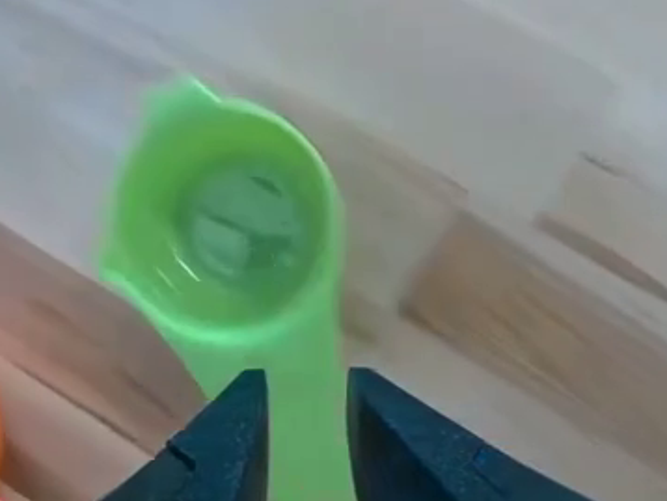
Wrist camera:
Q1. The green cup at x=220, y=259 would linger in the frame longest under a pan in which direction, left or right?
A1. Left

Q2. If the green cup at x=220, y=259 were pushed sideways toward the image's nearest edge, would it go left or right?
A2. Left

